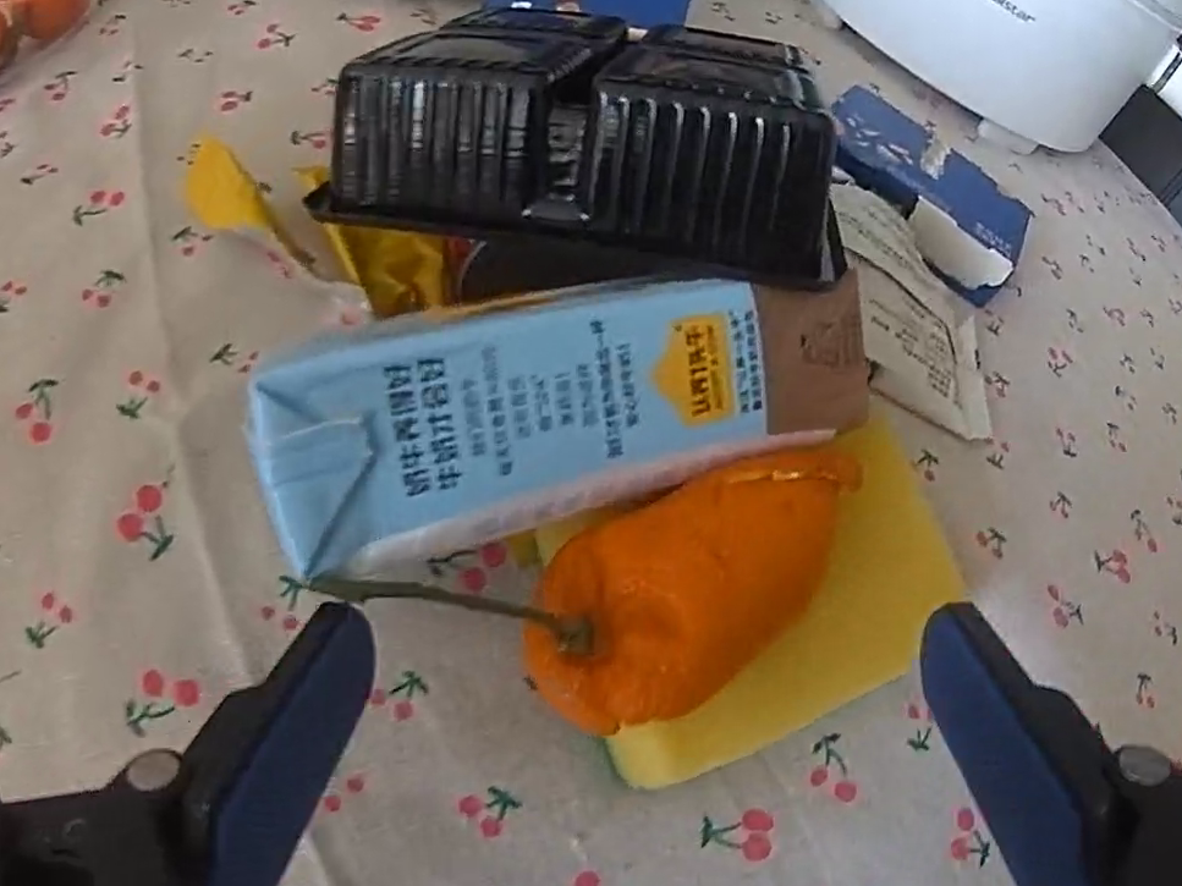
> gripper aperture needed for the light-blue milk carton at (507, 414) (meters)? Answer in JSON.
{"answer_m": 0.035}
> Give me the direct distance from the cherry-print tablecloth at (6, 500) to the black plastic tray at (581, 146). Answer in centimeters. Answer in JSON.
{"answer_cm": 15.6}
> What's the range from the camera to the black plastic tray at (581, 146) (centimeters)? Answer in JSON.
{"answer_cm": 12.8}
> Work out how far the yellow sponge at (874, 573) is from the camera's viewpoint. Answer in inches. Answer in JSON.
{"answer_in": 6.1}
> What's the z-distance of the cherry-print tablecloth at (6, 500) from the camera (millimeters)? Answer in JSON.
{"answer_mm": 130}
